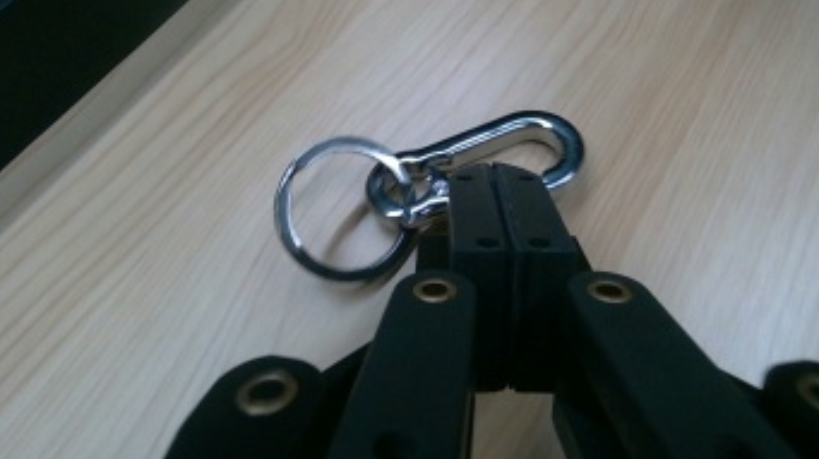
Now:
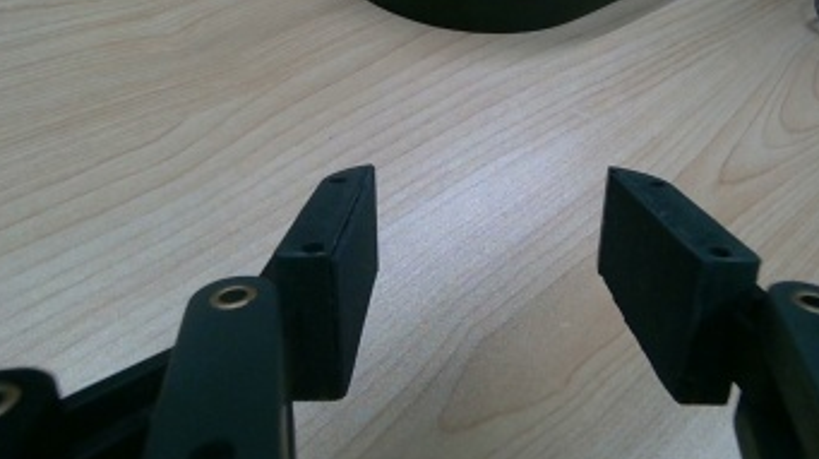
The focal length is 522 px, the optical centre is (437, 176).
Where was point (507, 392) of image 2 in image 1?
out of view
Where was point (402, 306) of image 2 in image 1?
out of view
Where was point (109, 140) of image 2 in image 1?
out of view
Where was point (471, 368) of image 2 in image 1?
out of view
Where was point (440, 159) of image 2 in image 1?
out of view
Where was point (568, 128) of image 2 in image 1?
out of view
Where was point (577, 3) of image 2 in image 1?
out of view
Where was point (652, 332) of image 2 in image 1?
on the gripper
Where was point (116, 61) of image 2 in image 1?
out of view
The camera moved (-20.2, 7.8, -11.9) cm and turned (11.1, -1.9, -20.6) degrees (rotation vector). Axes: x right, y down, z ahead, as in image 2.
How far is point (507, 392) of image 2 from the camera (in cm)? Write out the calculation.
Same point in image 1: out of view, so can't triangulate
Depth: about 13.2 cm
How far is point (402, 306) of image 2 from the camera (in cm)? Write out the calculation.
Same point in image 1: out of view, so can't triangulate
Depth: about 14.4 cm
